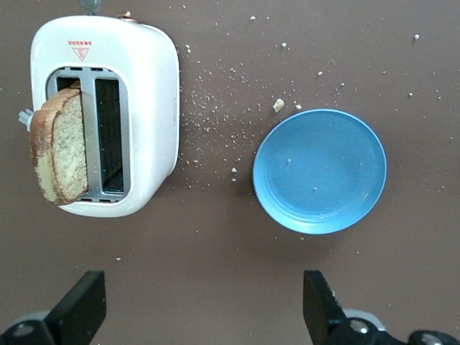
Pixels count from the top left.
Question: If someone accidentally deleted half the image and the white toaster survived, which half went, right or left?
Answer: right

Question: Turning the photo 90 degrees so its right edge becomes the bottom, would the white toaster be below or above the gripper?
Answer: above

